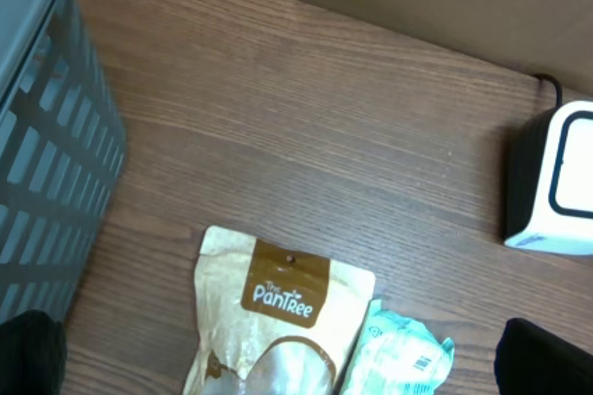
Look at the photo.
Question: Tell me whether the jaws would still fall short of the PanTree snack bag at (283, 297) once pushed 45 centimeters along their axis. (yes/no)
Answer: no

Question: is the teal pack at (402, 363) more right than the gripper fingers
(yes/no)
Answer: yes

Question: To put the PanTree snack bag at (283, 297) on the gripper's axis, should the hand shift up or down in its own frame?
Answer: In the gripper's frame, pointing straight at the PanTree snack bag at (283, 297) requires the gripper to move down.

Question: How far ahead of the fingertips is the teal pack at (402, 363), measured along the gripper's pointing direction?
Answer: The along-axis distance from the fingertips to the teal pack at (402, 363) works out to 19.7 centimeters.

